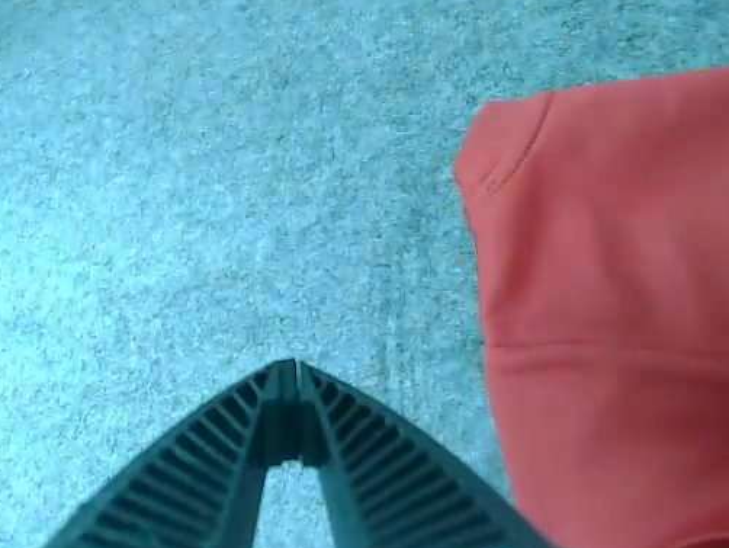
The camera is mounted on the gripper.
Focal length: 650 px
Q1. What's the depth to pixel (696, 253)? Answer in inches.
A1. 9.1 inches from the camera.

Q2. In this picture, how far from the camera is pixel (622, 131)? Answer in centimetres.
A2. Depth: 25.5 centimetres.

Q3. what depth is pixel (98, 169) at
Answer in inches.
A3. I'd estimate 15.7 inches.

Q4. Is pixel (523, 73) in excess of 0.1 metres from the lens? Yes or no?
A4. Yes

